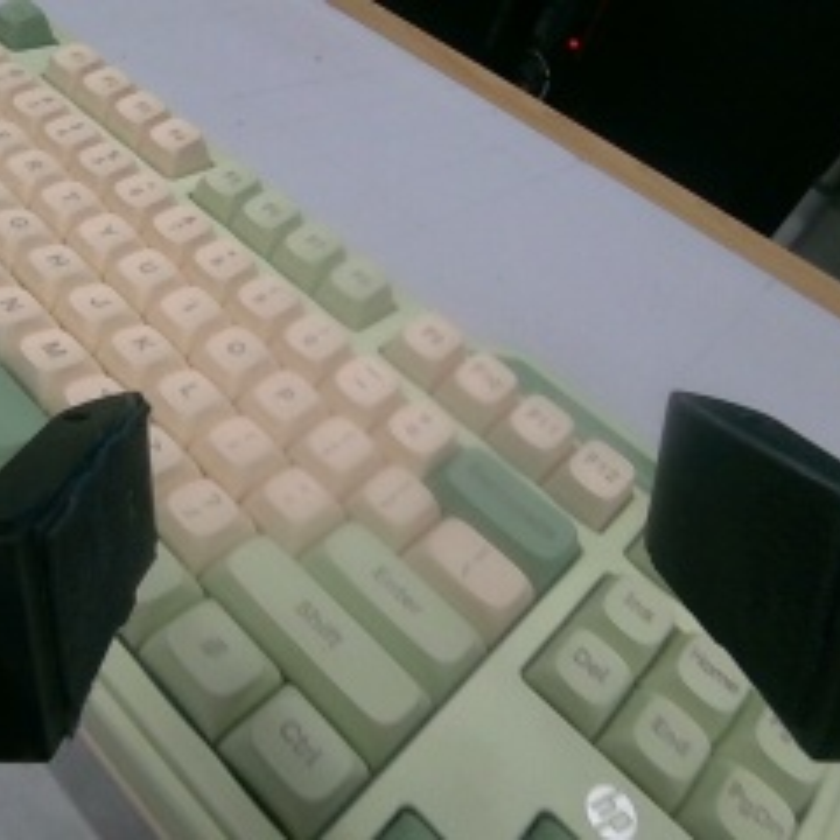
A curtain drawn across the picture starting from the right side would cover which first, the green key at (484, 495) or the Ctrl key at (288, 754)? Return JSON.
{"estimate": "the green key"}

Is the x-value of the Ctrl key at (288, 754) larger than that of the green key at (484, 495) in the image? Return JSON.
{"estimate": "no"}

